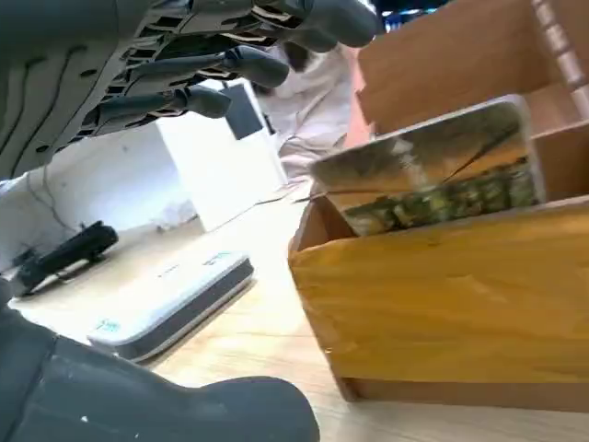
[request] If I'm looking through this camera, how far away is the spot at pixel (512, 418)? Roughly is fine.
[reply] around 0.14m
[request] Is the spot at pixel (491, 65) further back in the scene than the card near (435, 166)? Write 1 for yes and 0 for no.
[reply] 1
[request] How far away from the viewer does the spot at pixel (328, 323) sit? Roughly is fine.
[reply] around 0.15m
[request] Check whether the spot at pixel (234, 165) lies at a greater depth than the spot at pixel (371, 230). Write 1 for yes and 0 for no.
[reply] 1
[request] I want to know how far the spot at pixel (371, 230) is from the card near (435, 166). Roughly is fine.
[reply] around 0.04m
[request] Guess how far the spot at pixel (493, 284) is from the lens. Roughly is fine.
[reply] around 0.12m
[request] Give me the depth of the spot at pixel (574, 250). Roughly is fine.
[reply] around 0.11m
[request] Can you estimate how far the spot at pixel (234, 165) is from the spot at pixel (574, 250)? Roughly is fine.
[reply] around 0.57m
